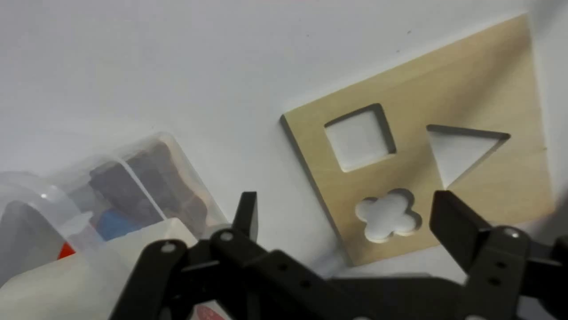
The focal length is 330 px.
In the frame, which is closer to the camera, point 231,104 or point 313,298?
point 313,298

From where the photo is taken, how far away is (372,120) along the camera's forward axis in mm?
190

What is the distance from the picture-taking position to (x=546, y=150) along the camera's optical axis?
18.9 centimetres

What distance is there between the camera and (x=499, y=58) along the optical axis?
17.0cm

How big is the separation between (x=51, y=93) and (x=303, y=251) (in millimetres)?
196

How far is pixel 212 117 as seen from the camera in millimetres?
199

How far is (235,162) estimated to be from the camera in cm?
21.1

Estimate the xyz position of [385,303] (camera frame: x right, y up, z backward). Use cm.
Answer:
(2.6, -3.7, -8.5)

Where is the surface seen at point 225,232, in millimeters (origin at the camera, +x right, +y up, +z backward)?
(-22, -25, -116)

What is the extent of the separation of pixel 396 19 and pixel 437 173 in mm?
95

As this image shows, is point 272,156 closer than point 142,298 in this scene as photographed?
No

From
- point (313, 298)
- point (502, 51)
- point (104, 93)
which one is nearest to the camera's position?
point (313, 298)

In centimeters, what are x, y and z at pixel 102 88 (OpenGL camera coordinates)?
(-11.2, 4.5, -19.8)

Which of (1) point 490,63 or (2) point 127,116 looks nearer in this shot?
(1) point 490,63

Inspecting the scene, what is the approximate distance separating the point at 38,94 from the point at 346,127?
19.2 cm

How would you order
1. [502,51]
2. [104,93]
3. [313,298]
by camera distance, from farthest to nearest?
[104,93] → [502,51] → [313,298]

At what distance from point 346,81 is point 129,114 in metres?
0.134

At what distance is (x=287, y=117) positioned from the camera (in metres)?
0.194

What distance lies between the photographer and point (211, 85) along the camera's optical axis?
0.625ft

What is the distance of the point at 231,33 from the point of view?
0.581ft

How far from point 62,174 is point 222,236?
0.174 meters

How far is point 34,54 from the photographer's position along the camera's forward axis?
7.59 inches

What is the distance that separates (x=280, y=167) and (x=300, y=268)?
0.122 metres
